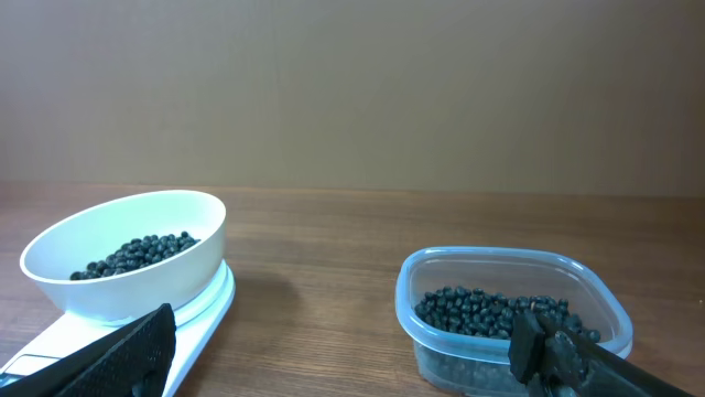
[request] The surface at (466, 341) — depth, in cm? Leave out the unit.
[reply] 23.6
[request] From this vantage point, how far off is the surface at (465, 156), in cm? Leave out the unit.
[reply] 59.1
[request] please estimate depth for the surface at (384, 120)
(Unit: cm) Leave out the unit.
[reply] 58.6
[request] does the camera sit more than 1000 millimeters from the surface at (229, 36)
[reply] no
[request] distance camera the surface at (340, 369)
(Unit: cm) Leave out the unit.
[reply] 30.4
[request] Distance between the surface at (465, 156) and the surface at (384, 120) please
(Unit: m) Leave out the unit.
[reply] 0.145
